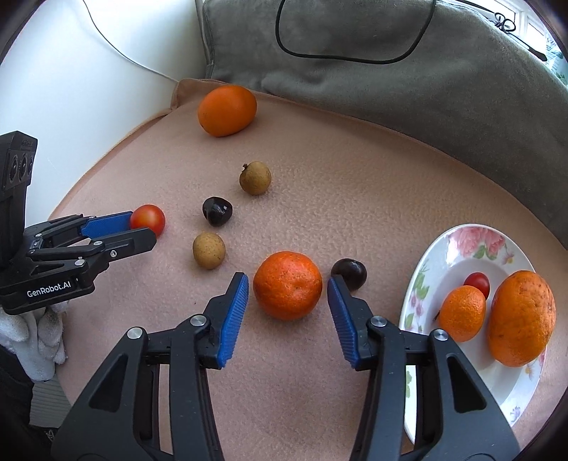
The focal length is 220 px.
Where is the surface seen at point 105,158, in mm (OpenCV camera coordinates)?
(-285, -104, 248)

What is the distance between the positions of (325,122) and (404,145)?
0.10 metres

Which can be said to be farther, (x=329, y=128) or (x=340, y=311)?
(x=329, y=128)

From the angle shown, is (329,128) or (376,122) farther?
(329,128)

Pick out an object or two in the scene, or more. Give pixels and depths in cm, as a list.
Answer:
- small mandarin (462, 312): 9.1 cm
- peach blanket (355, 184): 19.1 cm
- loose mandarin (288, 284): 11.3 cm
- grey cushion (391, 82): 16.8 cm
- plate (458, 245): 12.3 cm
- dark cherry (350, 273): 12.8 cm

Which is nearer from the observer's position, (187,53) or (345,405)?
(345,405)

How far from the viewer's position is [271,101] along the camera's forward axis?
28.4cm

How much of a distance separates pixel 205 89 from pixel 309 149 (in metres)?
0.23

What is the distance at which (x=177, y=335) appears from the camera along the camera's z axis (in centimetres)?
6.5

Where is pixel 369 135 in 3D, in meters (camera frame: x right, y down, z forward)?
(0.099, -0.105, 0.229)

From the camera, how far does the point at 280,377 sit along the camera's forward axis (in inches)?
4.18

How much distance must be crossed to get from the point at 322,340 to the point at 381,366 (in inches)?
2.87

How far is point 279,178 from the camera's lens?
7.89 inches

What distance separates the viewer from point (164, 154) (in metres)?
0.24

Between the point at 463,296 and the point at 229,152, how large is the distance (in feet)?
0.82

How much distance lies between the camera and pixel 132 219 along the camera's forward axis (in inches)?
6.18

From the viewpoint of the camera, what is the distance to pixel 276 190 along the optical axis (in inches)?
7.56

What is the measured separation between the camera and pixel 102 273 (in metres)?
0.15
